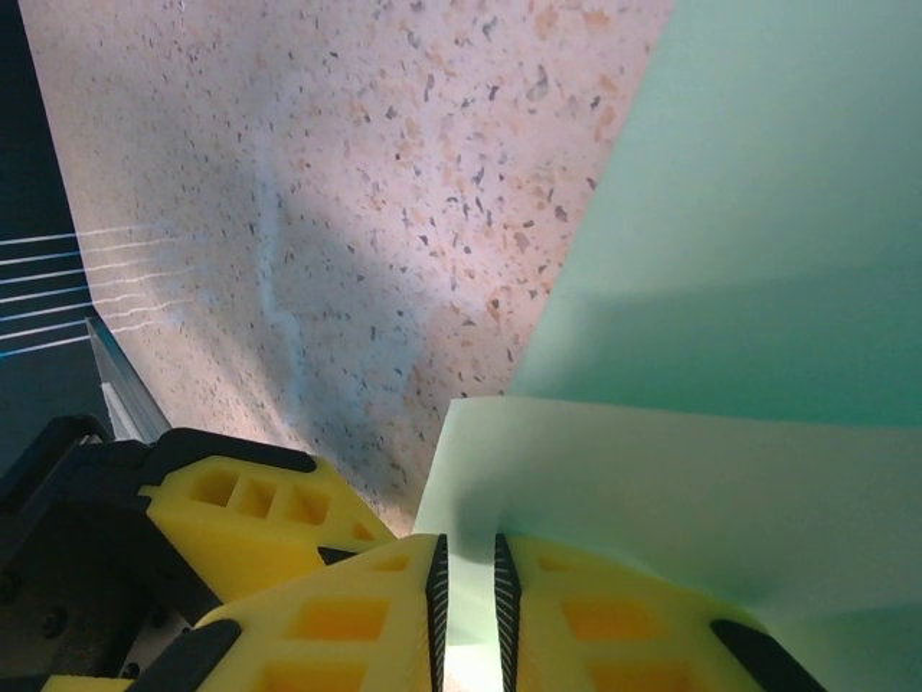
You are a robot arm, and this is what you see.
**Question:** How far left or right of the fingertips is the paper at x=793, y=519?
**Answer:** right 1.5 inches

